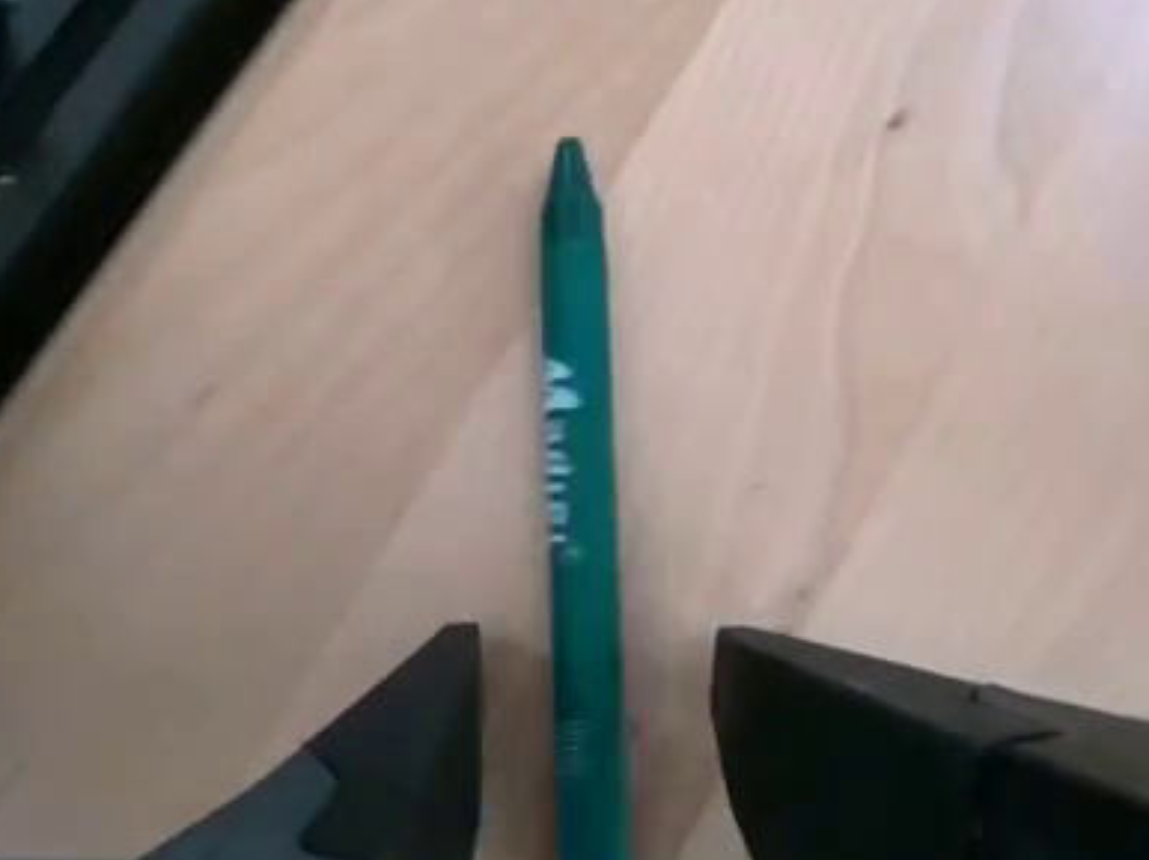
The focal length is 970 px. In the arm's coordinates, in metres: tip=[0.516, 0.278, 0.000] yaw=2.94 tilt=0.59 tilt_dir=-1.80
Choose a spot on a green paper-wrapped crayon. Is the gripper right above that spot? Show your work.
Green paper-wrapped crayon: at (578, 560)
Going straight down, the gripper lands at: (602, 690)
Offset right in the image ≈ -0.003 m
Offset up in the image ≈ 0.013 m
Image right, in the arm's axes = (cos(yaw), sin(yaw)) = (cos(2.94), sin(2.94)) = (-0.980, 0.200)
Image up, in the arm's axes = (-sin(yaw), cos(yaw)) = (-0.200, -0.980)
Move = offset right × image right + offset up × image up = -0.003 × (-0.980, 0.200) + 0.013 × (-0.200, -0.980) = (0.000, -0.013) m
Target = tip + move = (0.516, 0.278) + (0.000, -0.013) = (0.516, 0.265) m
Distance to move = √(0.000² + (-0.013)²) = 0.013 m
Lined up (within 0.02 m)? 0.013 < 0.02, so yes
